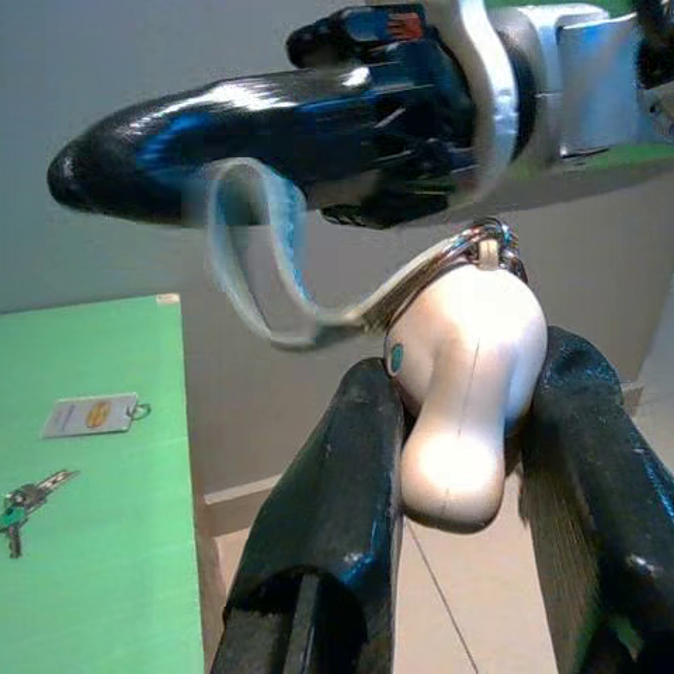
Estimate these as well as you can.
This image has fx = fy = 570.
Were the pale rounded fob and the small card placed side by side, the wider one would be the small card.
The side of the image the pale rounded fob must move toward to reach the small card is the left.
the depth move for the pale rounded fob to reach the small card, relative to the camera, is farther
